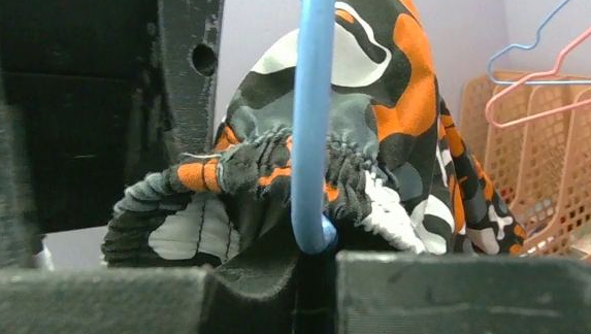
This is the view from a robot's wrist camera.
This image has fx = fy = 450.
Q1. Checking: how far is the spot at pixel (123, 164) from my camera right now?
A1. Maybe 14 cm.

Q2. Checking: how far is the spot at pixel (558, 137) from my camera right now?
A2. Maybe 70 cm.

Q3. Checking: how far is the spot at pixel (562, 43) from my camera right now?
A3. Maybe 70 cm.

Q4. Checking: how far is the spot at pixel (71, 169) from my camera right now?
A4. Maybe 14 cm.

